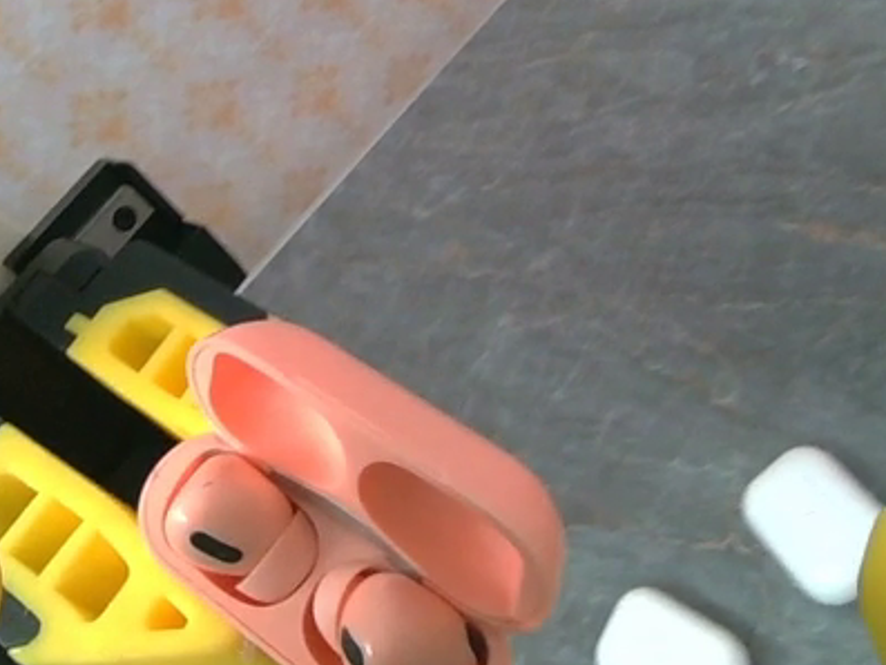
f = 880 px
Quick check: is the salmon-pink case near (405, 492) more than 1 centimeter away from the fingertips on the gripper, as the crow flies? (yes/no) Yes
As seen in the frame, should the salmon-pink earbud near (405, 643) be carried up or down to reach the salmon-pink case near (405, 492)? Up
